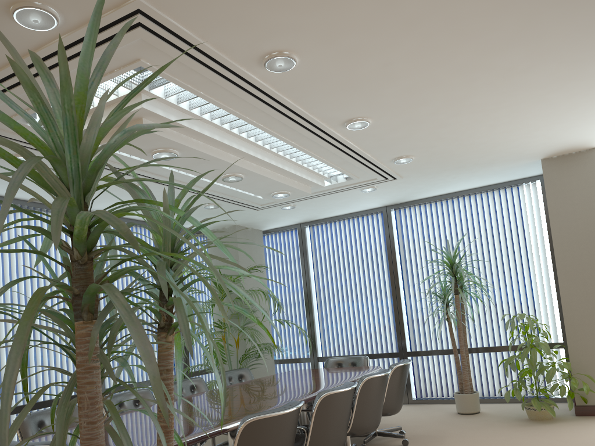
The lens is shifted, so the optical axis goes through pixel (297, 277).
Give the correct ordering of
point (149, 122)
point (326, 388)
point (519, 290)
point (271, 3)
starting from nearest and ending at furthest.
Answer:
point (271, 3), point (149, 122), point (326, 388), point (519, 290)

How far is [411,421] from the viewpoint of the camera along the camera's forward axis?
6477mm

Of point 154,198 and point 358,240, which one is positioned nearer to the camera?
point 154,198

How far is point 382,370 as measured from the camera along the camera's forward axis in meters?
4.74

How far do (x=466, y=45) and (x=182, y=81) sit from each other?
1.88 meters

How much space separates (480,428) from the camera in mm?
5725

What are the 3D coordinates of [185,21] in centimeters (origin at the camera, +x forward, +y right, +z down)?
(277, -61, -138)

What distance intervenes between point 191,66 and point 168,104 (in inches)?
23.5

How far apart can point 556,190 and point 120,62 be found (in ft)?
16.7

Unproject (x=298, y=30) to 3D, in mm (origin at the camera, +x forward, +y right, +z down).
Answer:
(2957, 5, -1426)

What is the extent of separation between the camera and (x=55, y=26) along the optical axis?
8.75 feet

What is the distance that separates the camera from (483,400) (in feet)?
23.6

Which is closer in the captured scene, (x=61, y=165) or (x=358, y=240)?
(x=61, y=165)

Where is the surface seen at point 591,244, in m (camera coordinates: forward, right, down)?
(5.88, 3.38, -0.38)

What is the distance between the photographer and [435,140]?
510cm

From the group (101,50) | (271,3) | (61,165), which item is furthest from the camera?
(101,50)

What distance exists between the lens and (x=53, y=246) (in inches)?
243

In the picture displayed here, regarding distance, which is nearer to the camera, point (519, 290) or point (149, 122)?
point (149, 122)

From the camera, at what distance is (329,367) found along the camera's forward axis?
691 centimetres

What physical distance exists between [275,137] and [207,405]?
247cm

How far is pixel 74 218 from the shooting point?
1.03 meters

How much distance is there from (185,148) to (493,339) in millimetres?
5164

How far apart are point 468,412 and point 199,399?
3591 mm
